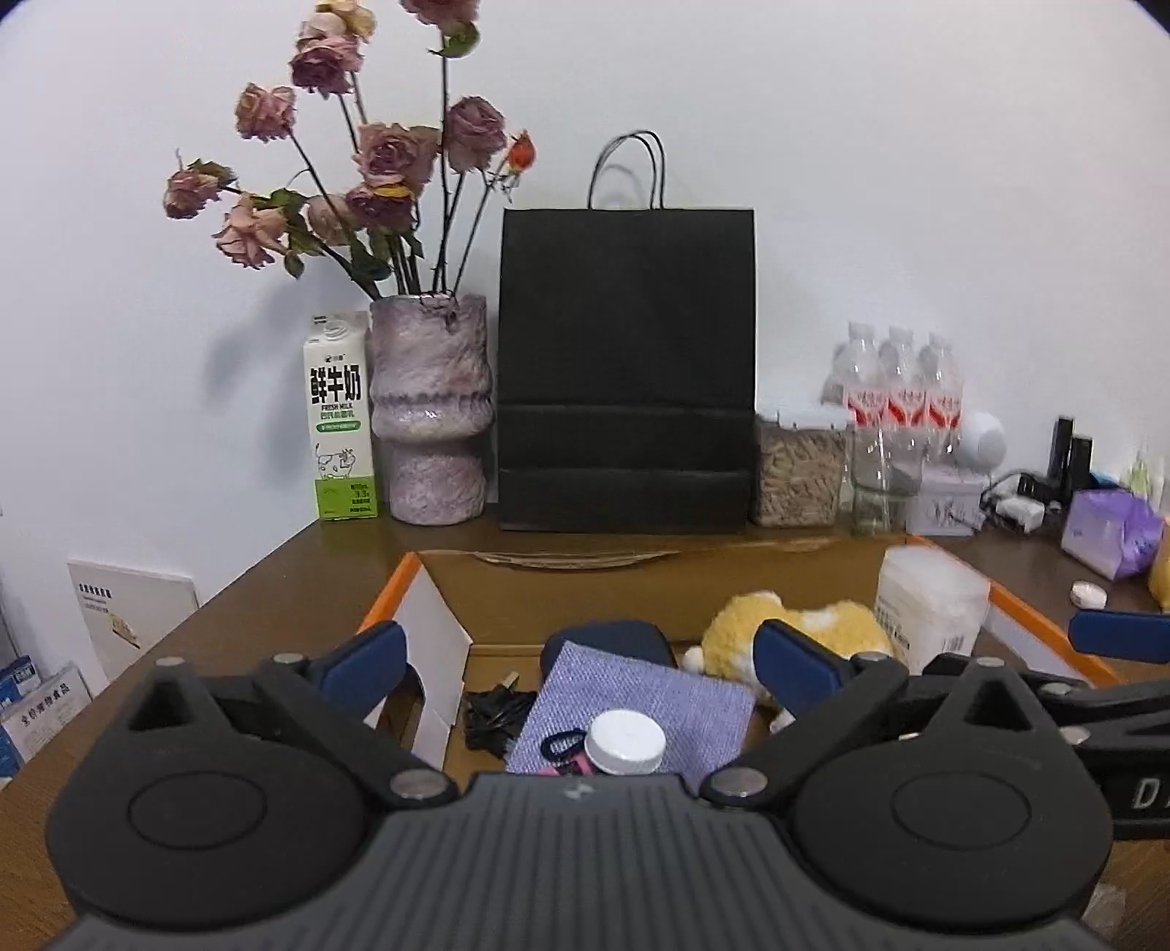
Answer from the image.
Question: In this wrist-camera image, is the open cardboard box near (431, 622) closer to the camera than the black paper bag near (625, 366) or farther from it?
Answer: Closer.

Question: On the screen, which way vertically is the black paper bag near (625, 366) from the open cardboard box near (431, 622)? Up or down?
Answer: Up.

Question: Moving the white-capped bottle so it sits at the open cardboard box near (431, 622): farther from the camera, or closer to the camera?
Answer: Farther.

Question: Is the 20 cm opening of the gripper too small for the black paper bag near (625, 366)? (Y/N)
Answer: Y.

